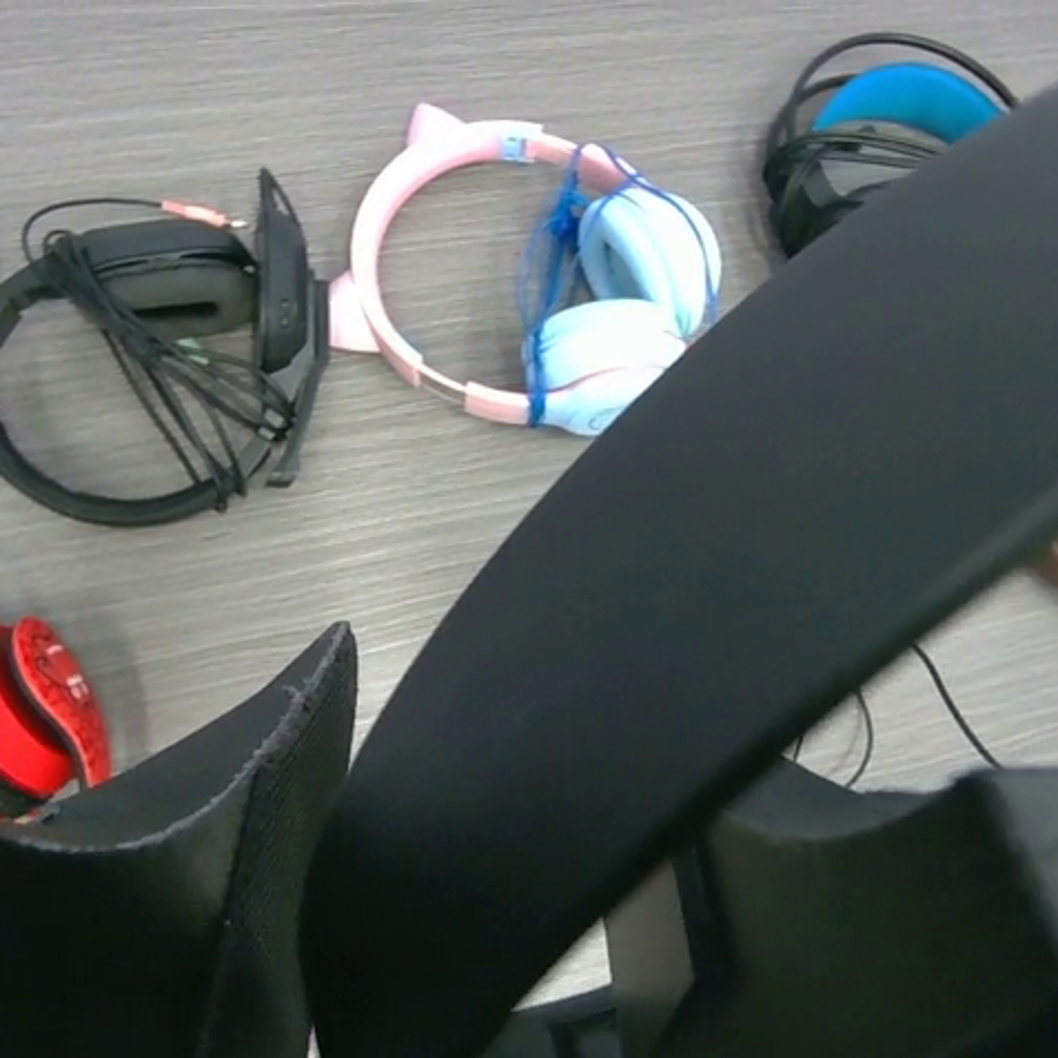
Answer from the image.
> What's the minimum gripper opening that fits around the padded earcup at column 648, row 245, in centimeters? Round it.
8 cm
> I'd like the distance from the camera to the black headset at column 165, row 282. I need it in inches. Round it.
16 in
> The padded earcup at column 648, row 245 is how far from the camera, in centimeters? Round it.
46 cm
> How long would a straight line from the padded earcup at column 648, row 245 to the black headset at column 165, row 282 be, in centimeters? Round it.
25 cm
